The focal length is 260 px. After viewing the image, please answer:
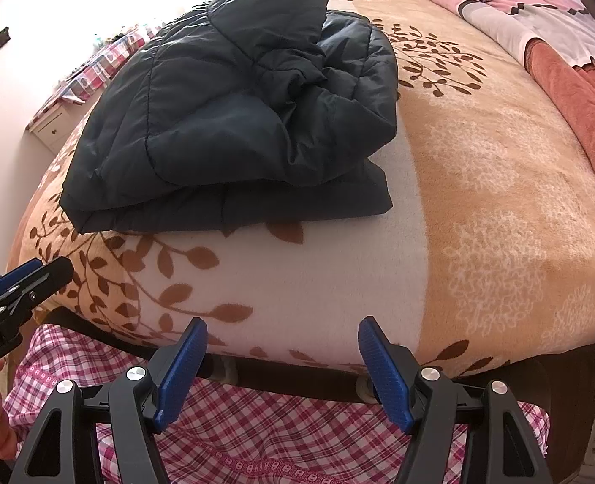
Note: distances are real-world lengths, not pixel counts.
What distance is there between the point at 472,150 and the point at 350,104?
0.176 meters

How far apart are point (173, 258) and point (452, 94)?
1.151ft

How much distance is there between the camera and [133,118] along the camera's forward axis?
0.126 metres

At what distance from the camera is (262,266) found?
173 mm

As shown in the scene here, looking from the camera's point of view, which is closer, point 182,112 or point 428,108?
point 182,112

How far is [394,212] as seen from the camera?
180mm

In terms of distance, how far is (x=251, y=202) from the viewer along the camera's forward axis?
6.54 inches

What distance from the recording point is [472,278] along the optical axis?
0.499 feet

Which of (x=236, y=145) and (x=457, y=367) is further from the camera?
(x=457, y=367)

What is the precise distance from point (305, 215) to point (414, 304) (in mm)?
93

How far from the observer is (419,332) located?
0.150m

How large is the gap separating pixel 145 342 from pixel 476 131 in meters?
0.382

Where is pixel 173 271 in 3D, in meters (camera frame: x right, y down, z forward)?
(-0.090, 0.020, 0.173)

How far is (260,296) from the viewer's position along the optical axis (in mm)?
167

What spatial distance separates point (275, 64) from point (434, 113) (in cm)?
19.0

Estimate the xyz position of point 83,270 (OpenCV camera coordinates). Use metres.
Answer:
(-0.216, 0.025, 0.198)

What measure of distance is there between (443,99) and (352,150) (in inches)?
9.16

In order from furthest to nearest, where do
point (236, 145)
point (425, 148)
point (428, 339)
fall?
1. point (425, 148)
2. point (428, 339)
3. point (236, 145)

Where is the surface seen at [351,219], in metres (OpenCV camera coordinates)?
(0.038, -0.016, 0.180)

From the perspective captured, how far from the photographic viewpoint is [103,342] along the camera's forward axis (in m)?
0.207

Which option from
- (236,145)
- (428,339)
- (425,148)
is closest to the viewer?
(236,145)

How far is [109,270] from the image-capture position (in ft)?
0.609

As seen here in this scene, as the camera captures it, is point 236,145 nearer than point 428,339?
Yes
